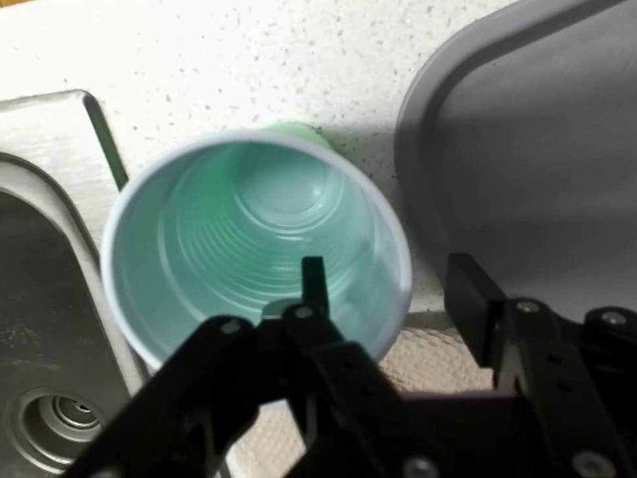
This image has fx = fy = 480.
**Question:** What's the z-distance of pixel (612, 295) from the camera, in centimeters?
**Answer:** 26.9 cm

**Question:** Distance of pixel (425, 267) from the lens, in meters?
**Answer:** 0.266 m

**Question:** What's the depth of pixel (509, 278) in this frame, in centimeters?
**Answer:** 26.7 cm

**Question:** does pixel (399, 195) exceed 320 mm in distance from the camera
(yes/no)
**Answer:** no

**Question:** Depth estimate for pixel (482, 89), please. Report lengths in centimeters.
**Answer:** 23.0 cm

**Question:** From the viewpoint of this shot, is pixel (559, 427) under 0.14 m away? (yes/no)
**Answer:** yes

